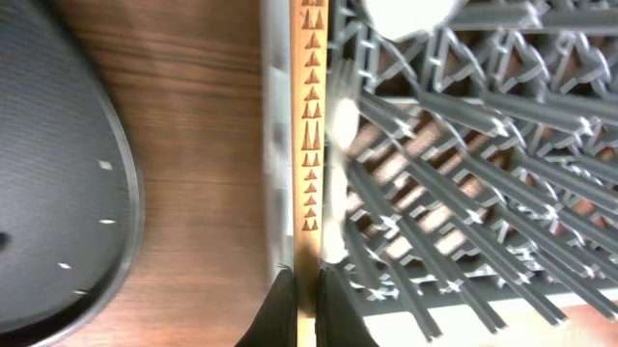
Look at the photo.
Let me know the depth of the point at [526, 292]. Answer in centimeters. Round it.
Roughly 27 centimeters.

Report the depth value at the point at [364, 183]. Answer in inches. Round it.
Roughly 8 inches.

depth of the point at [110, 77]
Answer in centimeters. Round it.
Roughly 21 centimeters.

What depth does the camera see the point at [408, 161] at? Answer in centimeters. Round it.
Roughly 25 centimeters.

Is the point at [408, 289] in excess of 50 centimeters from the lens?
No.

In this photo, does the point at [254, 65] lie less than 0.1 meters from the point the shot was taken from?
No.

